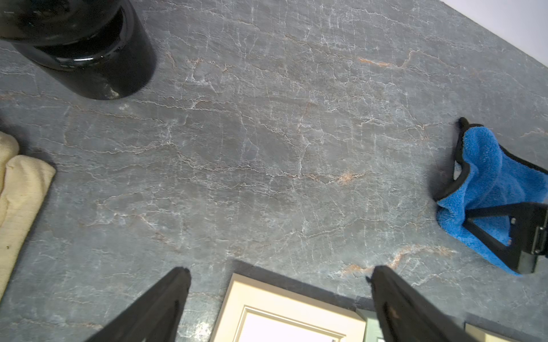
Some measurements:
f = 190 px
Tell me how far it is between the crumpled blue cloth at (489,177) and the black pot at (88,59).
Around 46 centimetres.
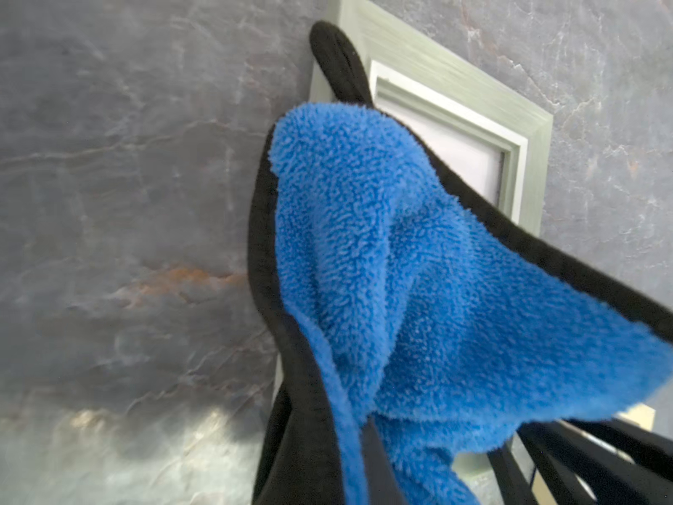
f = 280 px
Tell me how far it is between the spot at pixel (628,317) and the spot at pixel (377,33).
Around 12 centimetres.
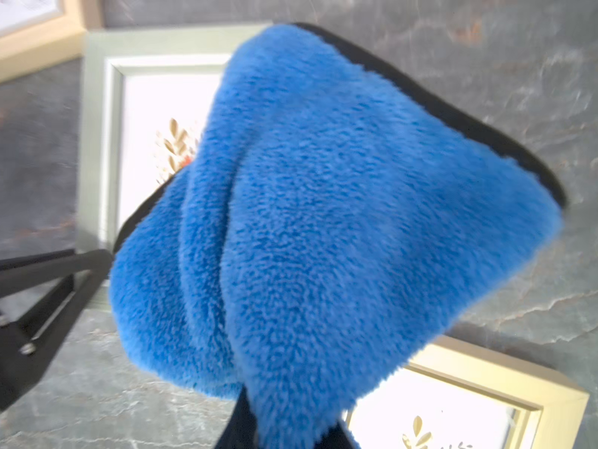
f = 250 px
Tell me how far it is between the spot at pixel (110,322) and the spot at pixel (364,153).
Around 24 centimetres.
